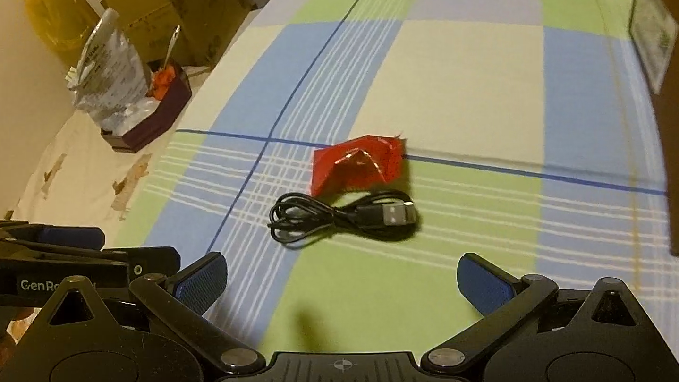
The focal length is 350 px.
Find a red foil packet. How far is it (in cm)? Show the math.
Pixel: (362, 162)
Edge pixels: (312, 170), (401, 157)
Size in pixels = sqrt((401 - 312)^2 + (170 - 157)^2) = 90 px
Physical size ≈ 6.2 cm
Distance = focal length * physical size / size in pixels = 350 * 6.2 / 90 = 24.1 cm
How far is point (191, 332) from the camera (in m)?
0.06
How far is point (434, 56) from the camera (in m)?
0.30
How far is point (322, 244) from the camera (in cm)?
22.6
